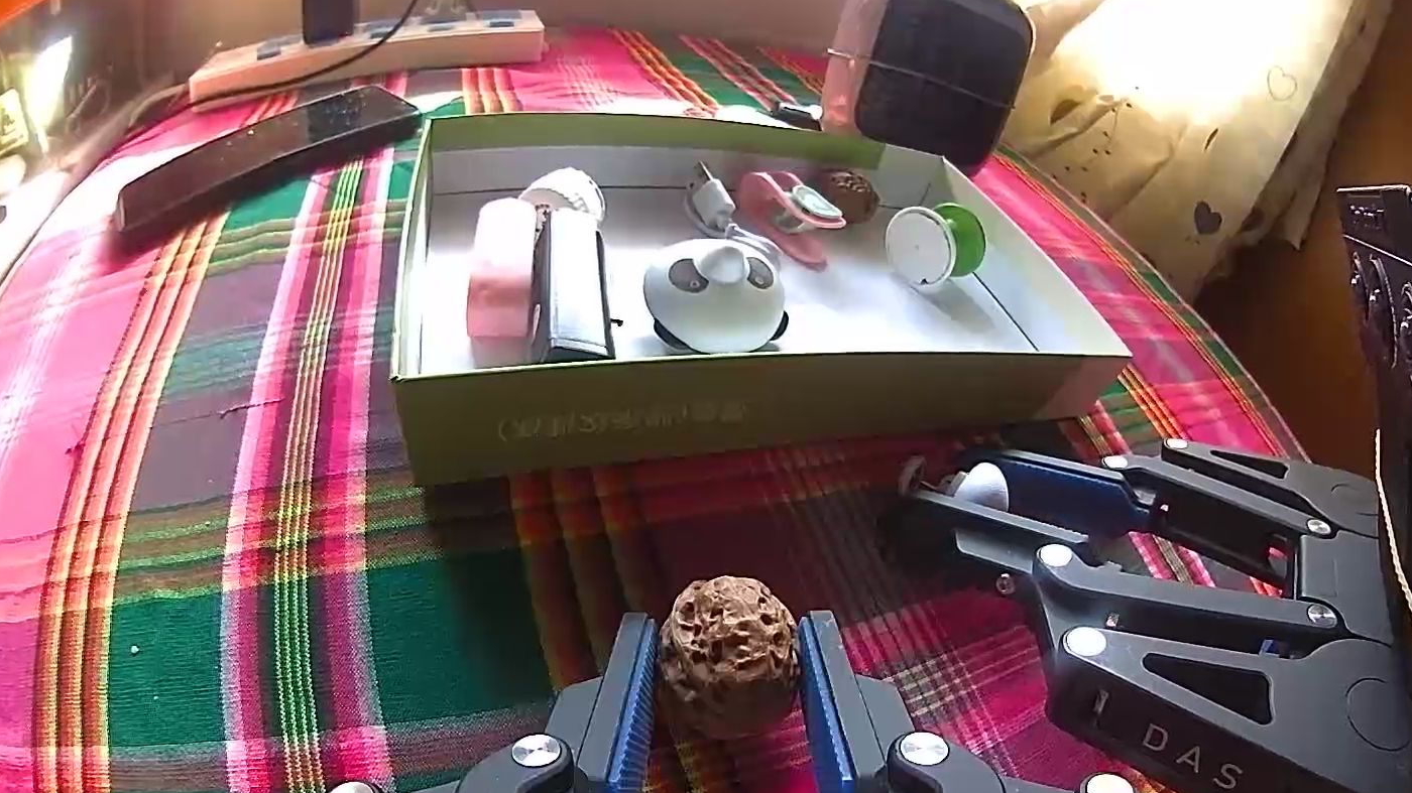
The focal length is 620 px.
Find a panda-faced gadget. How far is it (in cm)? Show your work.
Pixel: (714, 291)
Opposite edges: (643, 296), (784, 296)
Size in the image = 784 - 643 = 141 px
Physical size ~ 4.4 cm
Distance from the camera = focal length * physical size / size in the image = 620 * 4.4 / 141 = 19.3 cm
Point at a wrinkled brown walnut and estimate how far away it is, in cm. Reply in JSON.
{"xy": [727, 671], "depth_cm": 10.4}
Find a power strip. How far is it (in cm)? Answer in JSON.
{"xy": [372, 51], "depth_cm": 28.3}
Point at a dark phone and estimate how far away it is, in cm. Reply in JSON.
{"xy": [271, 155], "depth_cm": 19.6}
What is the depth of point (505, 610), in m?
0.126
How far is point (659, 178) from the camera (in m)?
0.238
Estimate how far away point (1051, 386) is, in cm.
19.1
